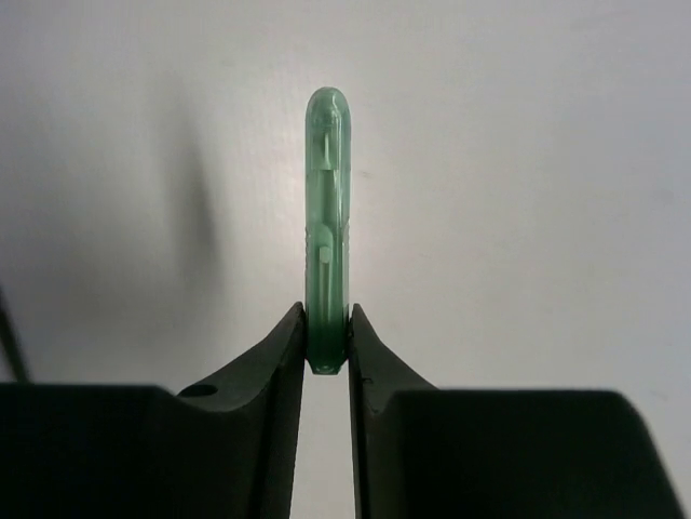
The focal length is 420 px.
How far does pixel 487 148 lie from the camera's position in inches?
10.91

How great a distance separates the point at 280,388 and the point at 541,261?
279 mm

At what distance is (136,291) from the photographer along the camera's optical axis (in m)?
0.22

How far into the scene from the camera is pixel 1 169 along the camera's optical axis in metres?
0.20

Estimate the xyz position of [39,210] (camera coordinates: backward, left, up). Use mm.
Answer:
(-203, 149, 27)

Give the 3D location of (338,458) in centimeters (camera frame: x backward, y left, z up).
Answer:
(-28.4, 0.5, -13.0)

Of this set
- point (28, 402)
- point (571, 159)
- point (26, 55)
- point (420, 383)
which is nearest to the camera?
point (28, 402)

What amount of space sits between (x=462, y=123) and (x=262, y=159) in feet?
0.42

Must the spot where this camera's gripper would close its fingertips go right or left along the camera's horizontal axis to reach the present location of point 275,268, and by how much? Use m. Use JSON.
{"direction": "left", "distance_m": 0.034}

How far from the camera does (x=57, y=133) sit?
0.20m

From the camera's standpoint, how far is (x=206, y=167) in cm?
22.4

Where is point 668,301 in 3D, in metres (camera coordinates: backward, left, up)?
(-0.366, -0.283, -0.031)

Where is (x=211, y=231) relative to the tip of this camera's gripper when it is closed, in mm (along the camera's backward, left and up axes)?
(-81, 67, 35)

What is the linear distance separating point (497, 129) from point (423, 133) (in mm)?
55

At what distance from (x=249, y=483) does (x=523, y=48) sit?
11.88 inches

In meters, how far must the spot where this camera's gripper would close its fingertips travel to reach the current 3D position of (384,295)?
0.13

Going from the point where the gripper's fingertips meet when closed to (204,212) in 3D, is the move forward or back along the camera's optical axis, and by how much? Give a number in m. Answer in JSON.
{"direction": "forward", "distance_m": 0.078}

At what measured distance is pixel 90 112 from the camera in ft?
0.66

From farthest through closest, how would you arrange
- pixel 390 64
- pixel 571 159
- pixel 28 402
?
pixel 571 159
pixel 390 64
pixel 28 402

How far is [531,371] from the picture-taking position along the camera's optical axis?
328 millimetres

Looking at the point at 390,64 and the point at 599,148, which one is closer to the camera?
the point at 390,64

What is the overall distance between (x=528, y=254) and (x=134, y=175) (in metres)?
0.26

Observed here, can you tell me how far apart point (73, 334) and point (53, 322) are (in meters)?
0.01

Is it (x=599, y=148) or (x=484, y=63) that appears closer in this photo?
(x=484, y=63)

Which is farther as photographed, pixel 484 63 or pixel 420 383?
pixel 484 63

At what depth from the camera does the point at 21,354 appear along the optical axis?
0.21 meters

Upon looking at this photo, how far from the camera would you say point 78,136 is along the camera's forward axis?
0.20 metres
